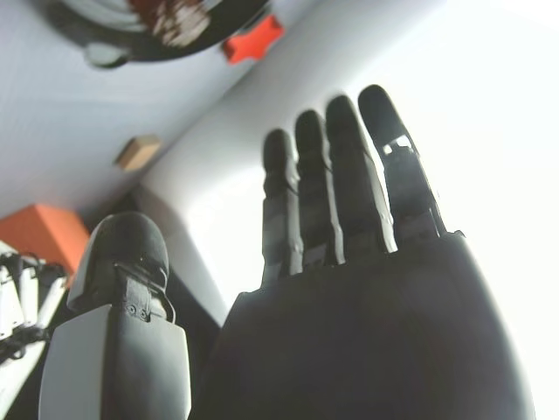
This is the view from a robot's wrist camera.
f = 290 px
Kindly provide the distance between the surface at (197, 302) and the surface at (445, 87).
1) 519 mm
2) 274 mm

1

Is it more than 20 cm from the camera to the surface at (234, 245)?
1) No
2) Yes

2

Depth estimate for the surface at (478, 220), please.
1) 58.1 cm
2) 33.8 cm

2

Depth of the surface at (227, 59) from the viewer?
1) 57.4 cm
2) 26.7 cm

2

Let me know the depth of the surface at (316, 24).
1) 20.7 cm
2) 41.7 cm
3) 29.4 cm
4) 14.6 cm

3

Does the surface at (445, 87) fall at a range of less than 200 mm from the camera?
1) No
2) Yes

1

